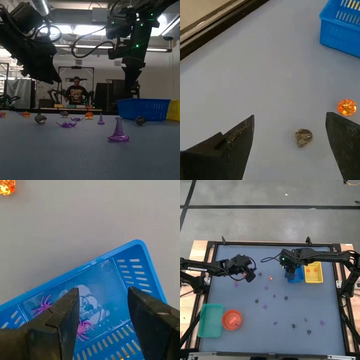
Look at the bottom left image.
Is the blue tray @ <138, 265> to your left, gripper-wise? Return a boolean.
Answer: false
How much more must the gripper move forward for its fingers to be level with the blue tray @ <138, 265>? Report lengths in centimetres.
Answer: 5.7
